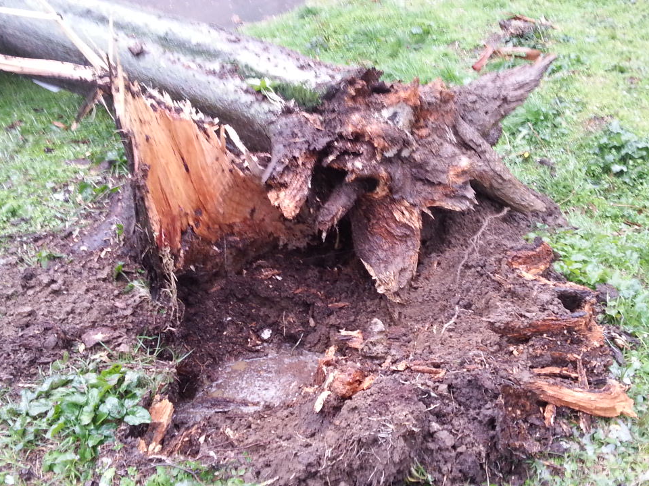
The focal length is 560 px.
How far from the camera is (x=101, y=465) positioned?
7.02 ft

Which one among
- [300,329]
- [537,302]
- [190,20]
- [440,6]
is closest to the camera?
[537,302]

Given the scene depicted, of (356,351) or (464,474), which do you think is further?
(356,351)

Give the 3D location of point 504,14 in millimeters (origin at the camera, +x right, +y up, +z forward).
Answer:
(2000, 2541, 6168)

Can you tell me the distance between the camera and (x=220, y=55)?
3312 millimetres

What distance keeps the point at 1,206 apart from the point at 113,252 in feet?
3.29

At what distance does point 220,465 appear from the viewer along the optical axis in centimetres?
214

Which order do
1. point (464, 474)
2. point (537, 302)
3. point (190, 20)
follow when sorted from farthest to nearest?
point (190, 20)
point (537, 302)
point (464, 474)

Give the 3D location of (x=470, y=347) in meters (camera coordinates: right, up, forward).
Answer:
(0.64, -0.46, 2.43)

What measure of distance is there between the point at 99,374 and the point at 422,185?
1.70m

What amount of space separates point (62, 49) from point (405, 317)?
3.15 m

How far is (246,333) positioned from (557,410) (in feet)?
5.11

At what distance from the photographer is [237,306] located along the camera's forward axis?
299cm

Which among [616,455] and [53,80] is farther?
[53,80]

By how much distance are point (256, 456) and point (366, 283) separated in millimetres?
1140

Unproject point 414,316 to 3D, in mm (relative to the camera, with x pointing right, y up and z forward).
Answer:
(443, -362, 2751)

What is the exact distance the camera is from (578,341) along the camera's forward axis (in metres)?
2.42

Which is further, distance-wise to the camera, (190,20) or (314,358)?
(190,20)

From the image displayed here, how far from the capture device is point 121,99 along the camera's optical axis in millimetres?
2411

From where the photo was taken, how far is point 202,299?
2942mm

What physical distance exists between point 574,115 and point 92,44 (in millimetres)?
3663

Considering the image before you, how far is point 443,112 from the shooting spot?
111 inches

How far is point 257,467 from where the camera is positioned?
2.13 metres
